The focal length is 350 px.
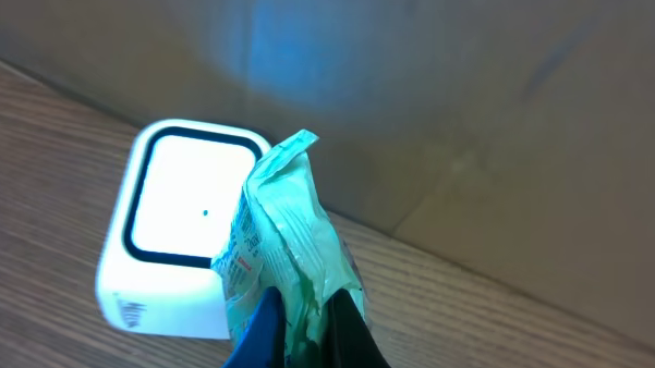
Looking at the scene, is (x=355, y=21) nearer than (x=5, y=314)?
Yes

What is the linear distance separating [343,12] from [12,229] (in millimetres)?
280

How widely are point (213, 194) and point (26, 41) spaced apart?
0.240 metres

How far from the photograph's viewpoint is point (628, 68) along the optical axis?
150 mm

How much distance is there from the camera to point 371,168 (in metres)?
0.262

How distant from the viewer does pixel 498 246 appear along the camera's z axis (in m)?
0.281

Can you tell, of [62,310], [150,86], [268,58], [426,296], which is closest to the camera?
[268,58]

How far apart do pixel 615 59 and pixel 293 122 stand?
17.9cm

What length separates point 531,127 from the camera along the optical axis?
189 millimetres

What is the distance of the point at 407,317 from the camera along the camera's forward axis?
0.287 m

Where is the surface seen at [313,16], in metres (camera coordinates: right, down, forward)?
(-0.007, -0.087, 0.181)

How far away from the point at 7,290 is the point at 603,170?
1.244 ft

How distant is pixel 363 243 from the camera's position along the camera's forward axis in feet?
1.023

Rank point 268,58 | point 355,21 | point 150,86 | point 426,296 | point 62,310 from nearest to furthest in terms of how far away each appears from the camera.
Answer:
point 355,21 < point 268,58 < point 62,310 < point 150,86 < point 426,296

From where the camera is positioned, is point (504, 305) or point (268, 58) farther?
point (504, 305)

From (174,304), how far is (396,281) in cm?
17.6

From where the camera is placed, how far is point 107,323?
0.238 m

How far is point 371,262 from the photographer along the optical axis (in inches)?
11.97

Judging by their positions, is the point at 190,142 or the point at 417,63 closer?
the point at 417,63

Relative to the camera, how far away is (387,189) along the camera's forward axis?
0.899 feet

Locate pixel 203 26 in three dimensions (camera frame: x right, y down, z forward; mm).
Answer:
(-77, -97, 213)

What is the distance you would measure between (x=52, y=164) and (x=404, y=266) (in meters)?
0.309

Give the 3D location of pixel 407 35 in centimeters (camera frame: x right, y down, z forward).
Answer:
(3.9, -7.3, 17.3)
